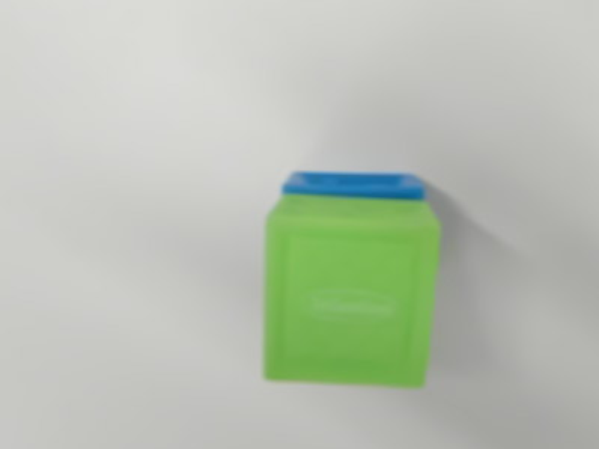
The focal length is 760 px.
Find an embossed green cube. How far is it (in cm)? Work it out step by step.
Pixel: (352, 247)
Edges: (267, 278), (434, 281)
Size in pixels = sqrt((434 - 267)^2 + (281 - 278)^2) = 167 px
Physical size ≈ 5.2 cm
Depth = focal length * physical size / size in pixels = 760 * 5.2 / 167 = 23.7 cm
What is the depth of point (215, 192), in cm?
33.5
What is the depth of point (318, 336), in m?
0.242
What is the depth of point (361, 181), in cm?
31.3
